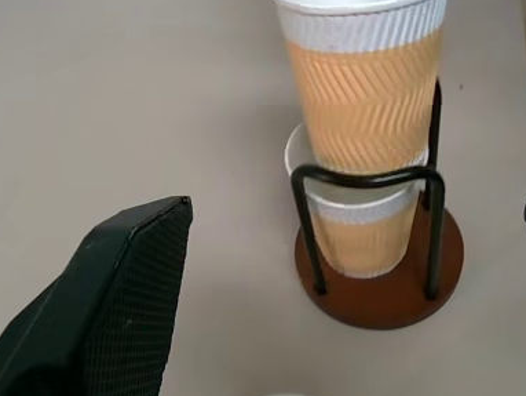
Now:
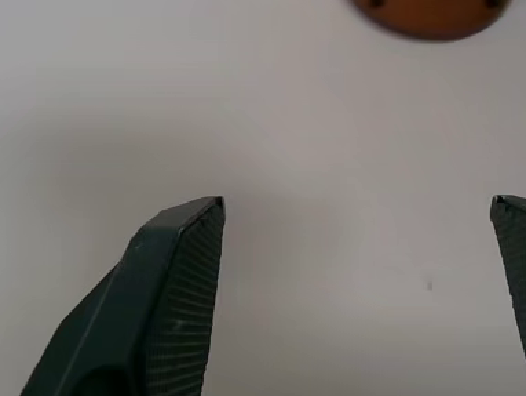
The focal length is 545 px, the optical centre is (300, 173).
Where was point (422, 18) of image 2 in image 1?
[360, 307]
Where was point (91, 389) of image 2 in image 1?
on the gripper
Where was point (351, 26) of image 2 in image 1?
[300, 307]
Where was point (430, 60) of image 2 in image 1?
[366, 348]
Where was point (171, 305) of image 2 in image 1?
on the gripper
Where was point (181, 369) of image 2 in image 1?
on the gripper
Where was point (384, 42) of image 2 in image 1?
[327, 325]
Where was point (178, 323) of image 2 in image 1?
on the gripper
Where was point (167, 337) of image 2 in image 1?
on the gripper
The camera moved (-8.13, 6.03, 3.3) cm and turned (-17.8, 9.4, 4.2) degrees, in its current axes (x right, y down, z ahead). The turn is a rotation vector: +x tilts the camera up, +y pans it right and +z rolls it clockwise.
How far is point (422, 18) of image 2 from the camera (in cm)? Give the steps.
Same point in image 1: (360, 307)
Lens distortion: small
Corrected for the turn = (360, 307) rotated by (17.8, -9.4, -4.2) degrees = (272, 133)
Disparity in x = 272 - 422 = -150 px
Pixels from centre = 272 - 300 = -28 px
Depth = (focal length × move right - pixels from centre × move ahead) / disparity = (545 × (-8.13) - (-28) × 3.3) / (-150) = (-4430.85 - (-92.4)) / (-150) = -4338.45 / (-150) = 28.9 cm
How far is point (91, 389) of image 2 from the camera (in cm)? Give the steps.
Same point in image 1: it moves with the camera, so can't triangulate
Estimated depth ≈ 5.9 cm
